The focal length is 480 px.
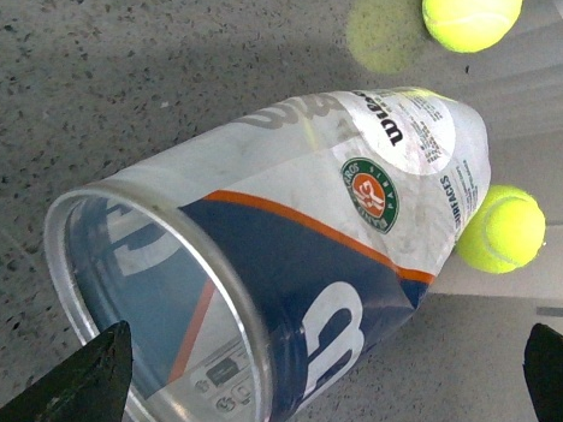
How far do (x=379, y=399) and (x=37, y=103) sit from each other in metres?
0.235

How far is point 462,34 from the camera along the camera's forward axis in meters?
0.343

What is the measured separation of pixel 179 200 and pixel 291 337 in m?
0.039

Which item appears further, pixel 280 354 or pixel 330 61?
pixel 330 61

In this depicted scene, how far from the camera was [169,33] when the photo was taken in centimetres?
18.2

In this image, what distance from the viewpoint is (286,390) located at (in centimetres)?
10.5

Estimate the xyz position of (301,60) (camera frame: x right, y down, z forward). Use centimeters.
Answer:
(1.0, -7.5, 24.6)

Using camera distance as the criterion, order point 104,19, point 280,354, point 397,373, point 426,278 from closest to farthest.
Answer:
point 280,354 → point 104,19 → point 426,278 → point 397,373

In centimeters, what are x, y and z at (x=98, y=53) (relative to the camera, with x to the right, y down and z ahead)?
(-5.9, -5.1, 15.8)

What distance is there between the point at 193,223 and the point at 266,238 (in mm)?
19

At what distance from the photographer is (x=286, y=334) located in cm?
10.4

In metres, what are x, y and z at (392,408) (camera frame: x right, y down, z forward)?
(0.069, 0.122, 0.289)

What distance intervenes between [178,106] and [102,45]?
33 mm

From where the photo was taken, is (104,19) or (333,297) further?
(104,19)

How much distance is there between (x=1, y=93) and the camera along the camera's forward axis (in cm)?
13.3

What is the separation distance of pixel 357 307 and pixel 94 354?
0.235 feet

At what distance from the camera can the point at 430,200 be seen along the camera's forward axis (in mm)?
193

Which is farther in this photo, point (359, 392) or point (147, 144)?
point (359, 392)

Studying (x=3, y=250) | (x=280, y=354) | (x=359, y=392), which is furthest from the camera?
(x=359, y=392)

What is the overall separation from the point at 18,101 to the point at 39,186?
24mm

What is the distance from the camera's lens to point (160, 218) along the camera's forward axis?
99 mm

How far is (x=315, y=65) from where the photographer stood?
0.256 m

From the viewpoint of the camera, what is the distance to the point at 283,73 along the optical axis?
9.15 inches
